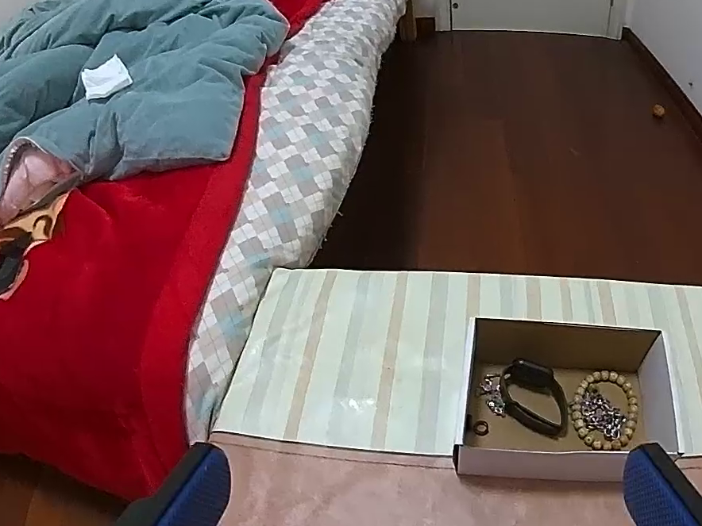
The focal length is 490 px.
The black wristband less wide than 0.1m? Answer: Yep.
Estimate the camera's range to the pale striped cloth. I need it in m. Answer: 0.486m.
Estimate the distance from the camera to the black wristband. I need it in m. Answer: 0.441m.
